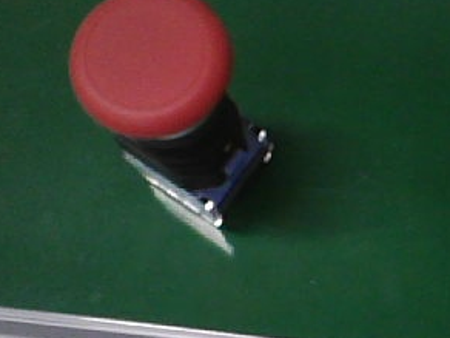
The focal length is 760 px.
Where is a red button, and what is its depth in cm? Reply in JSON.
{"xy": [150, 53], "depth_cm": 17.1}
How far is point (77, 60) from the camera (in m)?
0.173
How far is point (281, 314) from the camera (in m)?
0.238
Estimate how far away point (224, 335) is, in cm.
23.9
